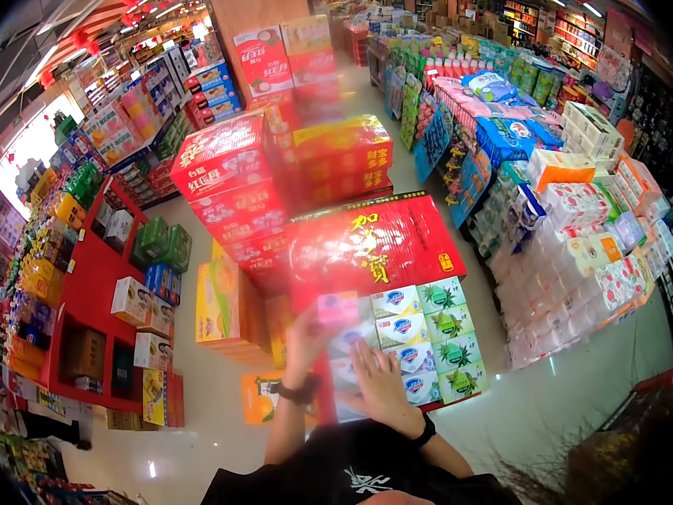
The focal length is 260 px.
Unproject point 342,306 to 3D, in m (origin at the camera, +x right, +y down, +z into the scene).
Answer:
(0.011, 0.097, 0.462)

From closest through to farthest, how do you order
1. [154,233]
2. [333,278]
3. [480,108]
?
[333,278] < [480,108] < [154,233]

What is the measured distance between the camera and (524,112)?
1.192 m

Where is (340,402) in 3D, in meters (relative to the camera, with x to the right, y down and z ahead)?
(0.008, 0.275, 0.419)

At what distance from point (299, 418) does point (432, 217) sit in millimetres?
563

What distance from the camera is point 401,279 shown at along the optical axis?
0.553 metres

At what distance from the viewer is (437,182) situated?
182.0cm

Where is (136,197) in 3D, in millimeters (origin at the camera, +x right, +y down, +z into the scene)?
(-2285, -631, 2256)

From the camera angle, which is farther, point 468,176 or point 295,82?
point 468,176

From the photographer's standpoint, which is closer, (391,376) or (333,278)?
(391,376)

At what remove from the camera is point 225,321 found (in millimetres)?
874

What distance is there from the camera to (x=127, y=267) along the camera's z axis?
5.004 ft

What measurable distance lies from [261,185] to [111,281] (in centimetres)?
153.9

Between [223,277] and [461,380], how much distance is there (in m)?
0.905

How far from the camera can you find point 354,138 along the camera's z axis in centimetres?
83.6

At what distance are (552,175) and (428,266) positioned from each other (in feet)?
2.764

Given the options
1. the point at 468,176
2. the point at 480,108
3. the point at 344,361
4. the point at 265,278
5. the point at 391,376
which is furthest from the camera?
the point at 468,176

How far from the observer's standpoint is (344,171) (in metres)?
0.870

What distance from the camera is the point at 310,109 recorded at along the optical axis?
142.1 cm

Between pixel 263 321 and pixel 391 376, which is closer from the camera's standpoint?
pixel 391 376

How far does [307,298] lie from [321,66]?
1275 millimetres

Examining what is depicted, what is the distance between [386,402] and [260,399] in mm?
653

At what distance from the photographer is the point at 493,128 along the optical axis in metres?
1.147
